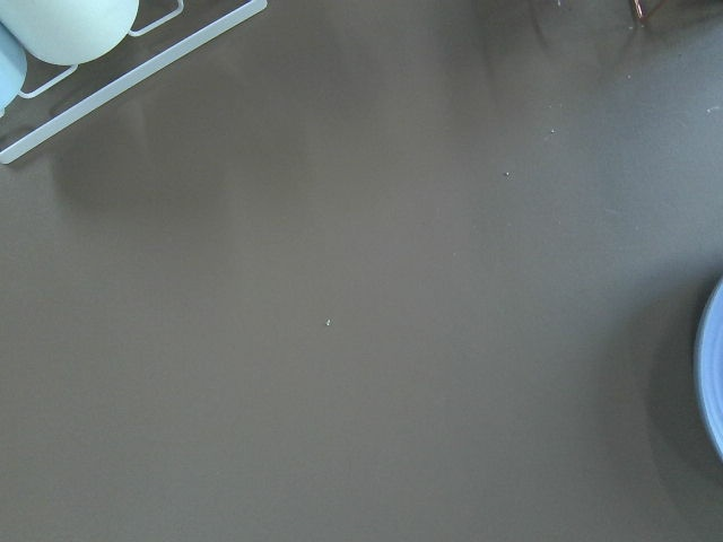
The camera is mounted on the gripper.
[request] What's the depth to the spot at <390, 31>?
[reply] 39.9 centimeters
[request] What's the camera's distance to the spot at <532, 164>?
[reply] 39.2 centimeters
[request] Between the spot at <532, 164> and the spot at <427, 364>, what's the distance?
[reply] 16.8 centimeters
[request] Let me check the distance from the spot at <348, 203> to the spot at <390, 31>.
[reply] 13.8 centimeters
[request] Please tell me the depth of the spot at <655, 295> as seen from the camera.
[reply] 38.4 centimeters
